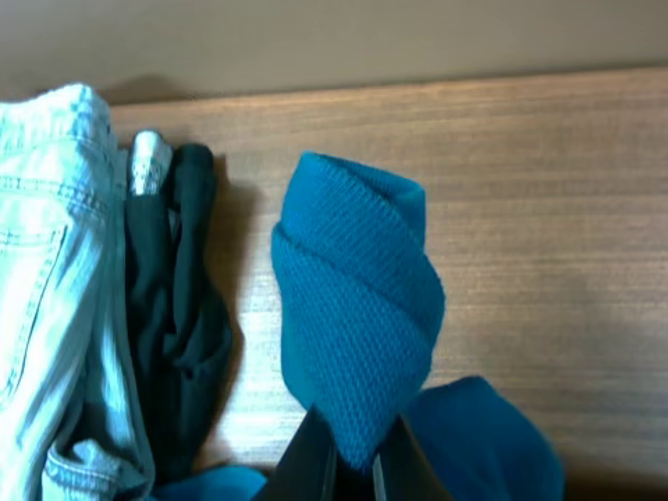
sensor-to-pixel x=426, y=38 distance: 29.2 cm.
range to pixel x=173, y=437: 28.7 cm.
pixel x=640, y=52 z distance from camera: 28.8 cm.
